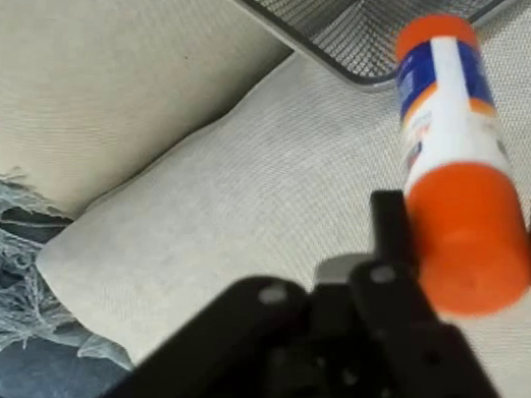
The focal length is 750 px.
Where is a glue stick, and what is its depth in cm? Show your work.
Position in the image: (454, 126)
Opposite edges: (407, 175), (507, 155)
Apparent span = √((507 − 407)² + (175 − 155)²) = 102 px
True span ≈ 2.5 cm
Depth = focal length × true span ÷ apparent span = 750 × 2.5 ÷ 102 = 18.4 cm
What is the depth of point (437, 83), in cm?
20.5
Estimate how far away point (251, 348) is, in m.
0.10
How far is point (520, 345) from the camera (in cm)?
38.9
